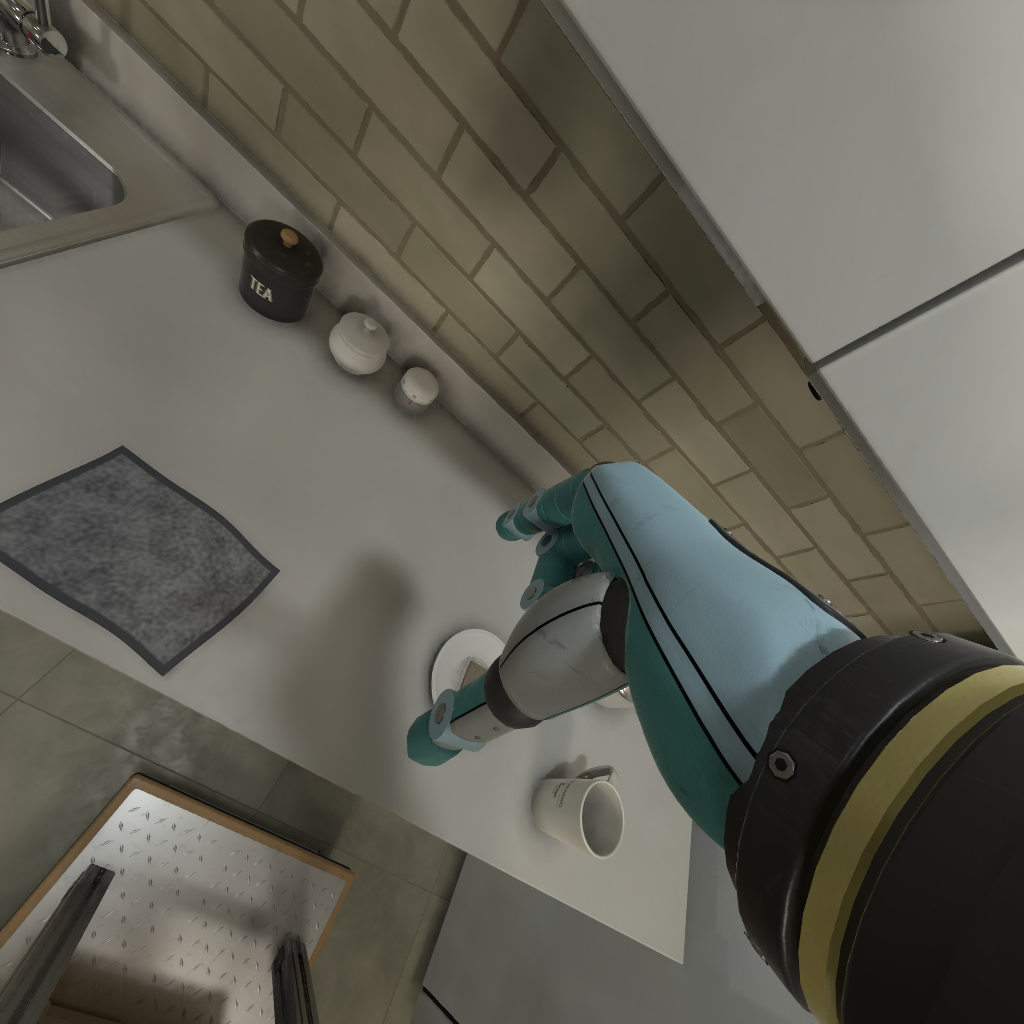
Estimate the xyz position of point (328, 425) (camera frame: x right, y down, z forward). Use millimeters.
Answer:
(-280, -132, 626)

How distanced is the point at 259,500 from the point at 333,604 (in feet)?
0.54

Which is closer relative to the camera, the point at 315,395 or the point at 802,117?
the point at 802,117

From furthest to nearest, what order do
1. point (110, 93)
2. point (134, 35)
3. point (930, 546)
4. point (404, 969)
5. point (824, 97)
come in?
point (404, 969), point (110, 93), point (134, 35), point (930, 546), point (824, 97)

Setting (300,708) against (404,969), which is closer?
(300,708)

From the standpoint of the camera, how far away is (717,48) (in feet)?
0.53

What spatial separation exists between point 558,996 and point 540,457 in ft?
3.62

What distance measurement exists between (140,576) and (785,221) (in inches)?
23.85

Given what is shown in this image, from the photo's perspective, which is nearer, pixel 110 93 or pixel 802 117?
pixel 802 117

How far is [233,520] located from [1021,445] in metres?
0.68

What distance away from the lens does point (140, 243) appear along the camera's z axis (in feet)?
1.82

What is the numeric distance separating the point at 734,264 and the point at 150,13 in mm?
823

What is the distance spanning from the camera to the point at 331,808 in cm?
116.5

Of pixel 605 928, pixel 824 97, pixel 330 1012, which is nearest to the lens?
pixel 824 97

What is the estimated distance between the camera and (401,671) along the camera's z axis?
22.10 inches

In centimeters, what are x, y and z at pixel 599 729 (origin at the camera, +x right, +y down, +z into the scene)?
(15.6, 38.8, 73.4)

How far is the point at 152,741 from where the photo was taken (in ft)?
3.28

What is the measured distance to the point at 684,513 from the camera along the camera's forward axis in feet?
0.35

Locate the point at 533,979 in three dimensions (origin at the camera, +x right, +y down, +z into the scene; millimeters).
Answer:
(47, 1026, 903)

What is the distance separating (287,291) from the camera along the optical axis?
590 mm

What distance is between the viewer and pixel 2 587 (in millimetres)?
374

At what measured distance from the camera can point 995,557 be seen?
0.26 meters

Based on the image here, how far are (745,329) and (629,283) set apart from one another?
0.16 m
